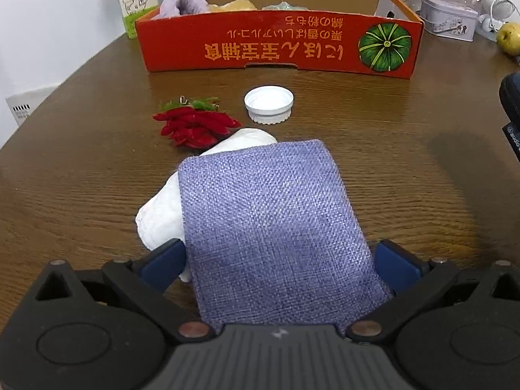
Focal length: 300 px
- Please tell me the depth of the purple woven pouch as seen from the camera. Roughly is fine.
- Approximately 151 mm.
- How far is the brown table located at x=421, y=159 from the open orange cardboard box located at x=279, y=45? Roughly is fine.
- Approximately 188 mm.
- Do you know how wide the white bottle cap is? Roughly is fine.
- Approximately 40 mm.
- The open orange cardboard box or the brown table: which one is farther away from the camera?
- The open orange cardboard box.
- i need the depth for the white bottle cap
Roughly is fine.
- Approximately 237 mm.
